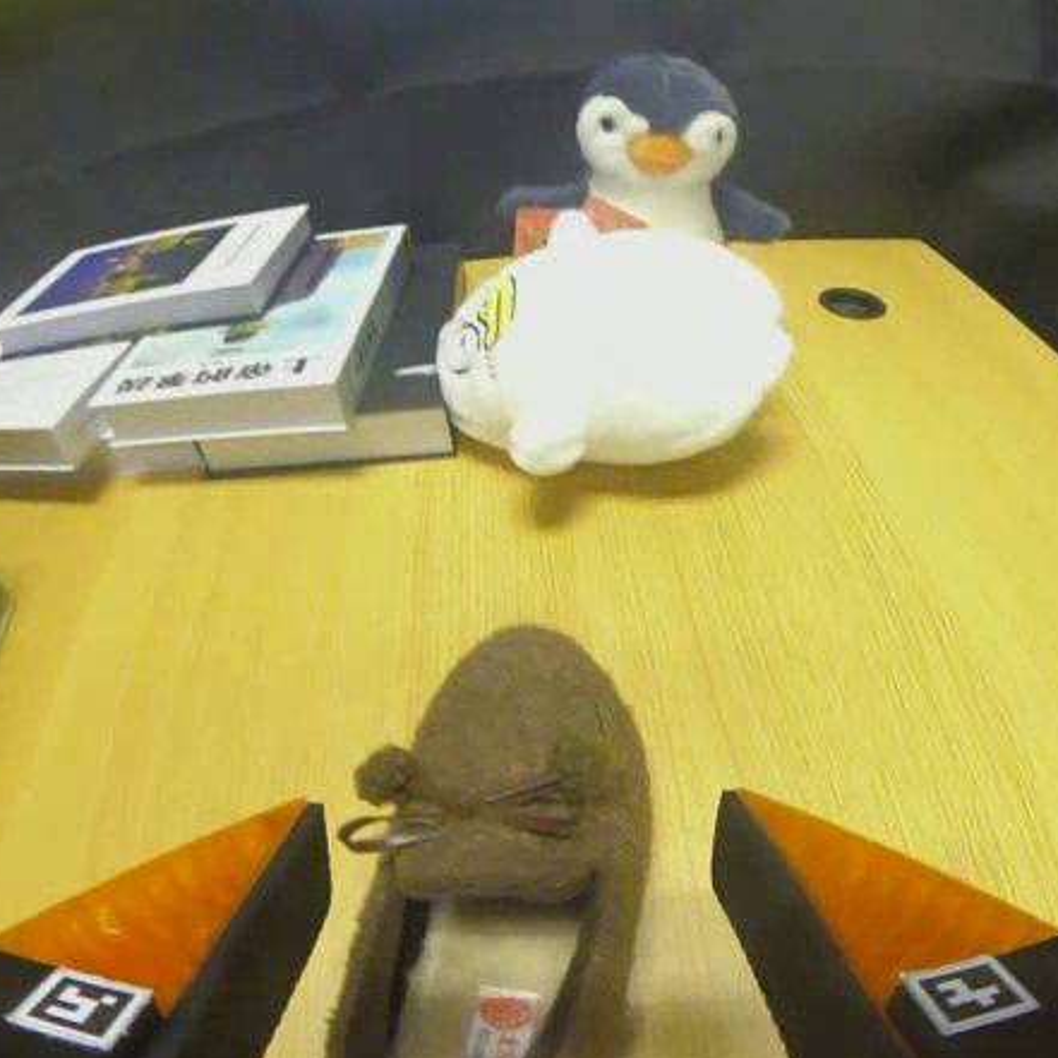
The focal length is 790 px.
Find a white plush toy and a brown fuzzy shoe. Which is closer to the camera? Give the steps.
White plush toy: pixel (610, 353), depth ≈ 38.3 cm
Brown fuzzy shoe: pixel (483, 996), depth ≈ 21.0 cm
Comparison: 21.0 < 38.3
Answer: brown fuzzy shoe
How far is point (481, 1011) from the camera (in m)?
0.205
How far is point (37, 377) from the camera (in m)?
0.462
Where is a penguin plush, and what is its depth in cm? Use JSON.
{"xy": [653, 125], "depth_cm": 41.1}
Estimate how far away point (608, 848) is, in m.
0.203
